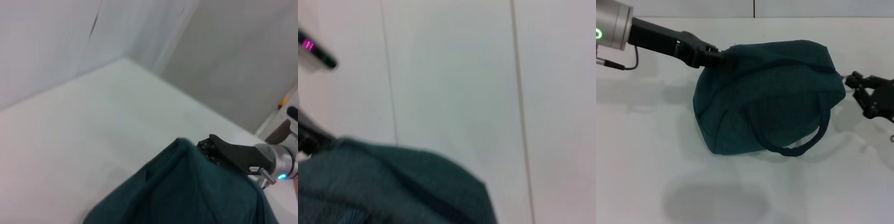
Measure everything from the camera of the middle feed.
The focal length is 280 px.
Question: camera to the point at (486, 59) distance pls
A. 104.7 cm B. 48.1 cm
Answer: B

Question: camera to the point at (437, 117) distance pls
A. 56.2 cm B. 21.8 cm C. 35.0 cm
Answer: A

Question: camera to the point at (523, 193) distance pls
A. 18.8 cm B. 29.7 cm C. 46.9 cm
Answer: C

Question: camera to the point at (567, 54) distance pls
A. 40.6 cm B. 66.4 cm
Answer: A

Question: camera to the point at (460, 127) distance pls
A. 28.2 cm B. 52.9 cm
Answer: B

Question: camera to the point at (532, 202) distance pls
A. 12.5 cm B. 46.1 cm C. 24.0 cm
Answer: B

